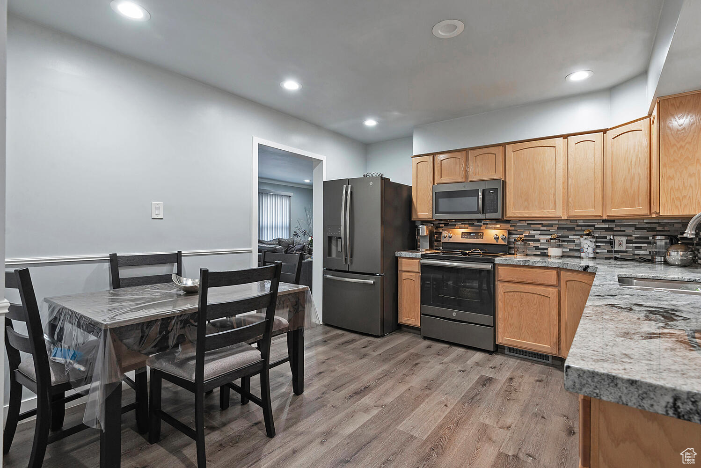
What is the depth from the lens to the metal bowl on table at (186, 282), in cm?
214.5
